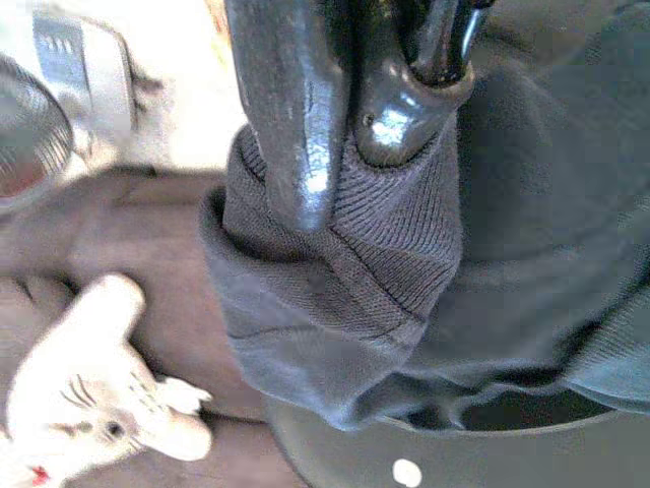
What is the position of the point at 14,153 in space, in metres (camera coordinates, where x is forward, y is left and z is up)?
(0.582, 0.445, 0.137)

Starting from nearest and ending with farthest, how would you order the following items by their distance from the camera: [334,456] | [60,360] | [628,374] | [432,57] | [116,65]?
1. [432,57]
2. [628,374]
3. [334,456]
4. [60,360]
5. [116,65]

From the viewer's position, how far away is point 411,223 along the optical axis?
81 mm

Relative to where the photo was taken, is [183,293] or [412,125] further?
[183,293]

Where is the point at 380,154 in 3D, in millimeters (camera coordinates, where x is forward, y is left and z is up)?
(64, -9, 15)

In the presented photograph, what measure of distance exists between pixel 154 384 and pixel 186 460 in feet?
0.620

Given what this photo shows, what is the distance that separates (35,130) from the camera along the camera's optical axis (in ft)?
2.028

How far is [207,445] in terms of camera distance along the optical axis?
817mm

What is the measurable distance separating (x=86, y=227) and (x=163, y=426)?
15.86 inches

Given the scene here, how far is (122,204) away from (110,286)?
0.194 m

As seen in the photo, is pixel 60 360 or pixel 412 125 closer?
pixel 412 125

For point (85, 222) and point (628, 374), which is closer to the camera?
point (628, 374)

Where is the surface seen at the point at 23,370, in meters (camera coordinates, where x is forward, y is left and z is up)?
(0.621, 0.462, -0.190)

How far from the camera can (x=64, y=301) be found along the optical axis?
65.7cm

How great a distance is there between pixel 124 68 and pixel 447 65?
2.819ft

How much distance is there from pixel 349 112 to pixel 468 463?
14.58 inches

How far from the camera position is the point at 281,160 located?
2.55 inches

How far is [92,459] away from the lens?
2.245 feet

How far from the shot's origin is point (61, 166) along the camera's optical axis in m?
0.613

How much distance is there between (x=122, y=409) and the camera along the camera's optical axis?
693mm

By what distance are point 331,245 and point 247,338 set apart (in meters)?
0.096

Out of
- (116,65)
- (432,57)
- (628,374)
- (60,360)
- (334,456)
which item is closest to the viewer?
(432,57)

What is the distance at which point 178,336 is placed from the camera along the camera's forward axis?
2.268 ft
